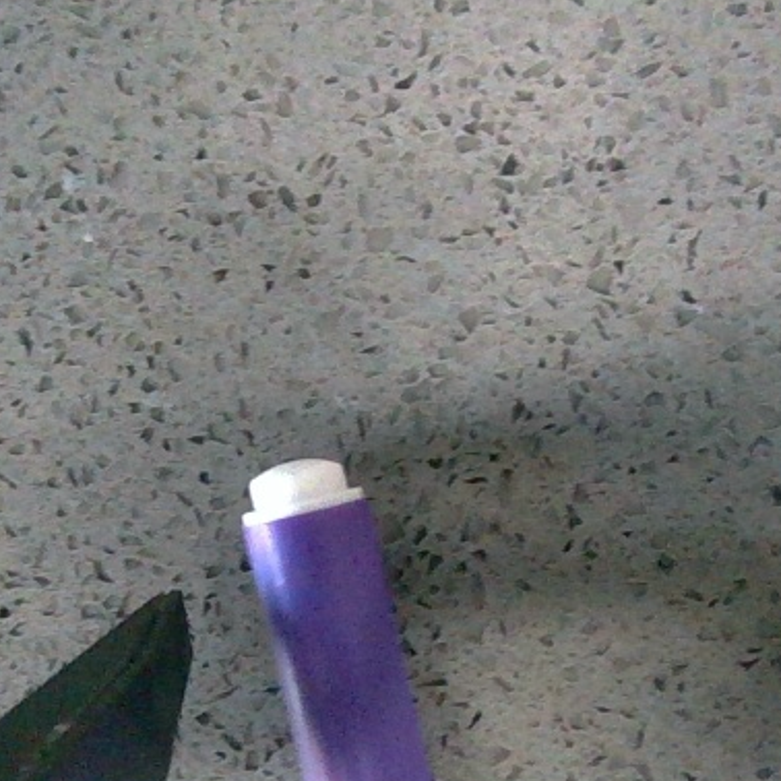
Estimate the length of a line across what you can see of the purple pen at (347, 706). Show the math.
Physical size ≈ 1.5 cm
Endpoints: (289, 720), (410, 692)
Size in the image = sqrt((410 - 289)^2 + (720 - 692)^2) = 124 px
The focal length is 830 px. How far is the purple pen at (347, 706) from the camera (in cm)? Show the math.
Distance = focal length * physical size / size in the image = 830 * 1.5 / 124 = 10.0 cm
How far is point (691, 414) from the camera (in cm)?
11.0
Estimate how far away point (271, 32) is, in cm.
11.7
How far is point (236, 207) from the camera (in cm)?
11.6
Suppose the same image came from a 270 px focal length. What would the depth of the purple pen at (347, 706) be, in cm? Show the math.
Distance = focal length * physical size / size in the image = 270 * 1.5 / 124 = 3.3 cm
